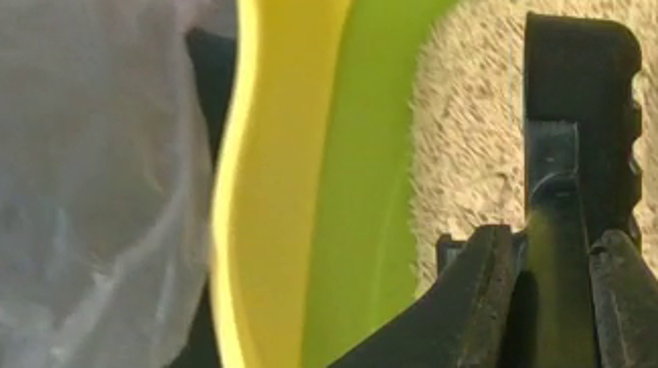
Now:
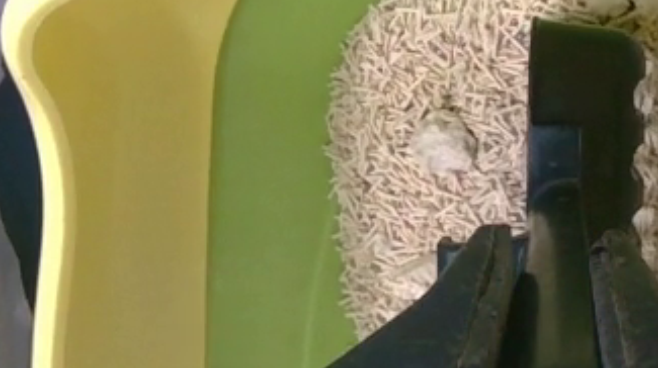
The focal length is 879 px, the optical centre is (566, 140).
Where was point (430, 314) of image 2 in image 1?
on the gripper
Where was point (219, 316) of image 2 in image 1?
[322, 219]
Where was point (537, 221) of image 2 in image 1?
on the gripper
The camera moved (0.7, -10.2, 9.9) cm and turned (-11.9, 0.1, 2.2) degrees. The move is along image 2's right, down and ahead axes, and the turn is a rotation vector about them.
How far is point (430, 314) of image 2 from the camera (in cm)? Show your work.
Match in image 1: it moves with the camera, so can't triangulate
Depth ≈ 10.2 cm
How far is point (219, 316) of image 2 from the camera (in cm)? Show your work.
Match in image 1: (322, 219)
Lens distortion: small
Corrected for the turn = (322, 219) rotated by (11.9, -0.1, -2.2) degrees = (320, 45)
Disparity in y = 45 - 316 = -271 px
Pixels from centre = 45 - 140 = -95 px
Depth = (focal length * move down - pixels from centre * move ahead) / disparity = (879 * (-10.2) - (-95) * 9.9) / (-271) = (-8965.8 - (-940.5)) / (-271) = -8025.3 / (-271) = 29.6 cm
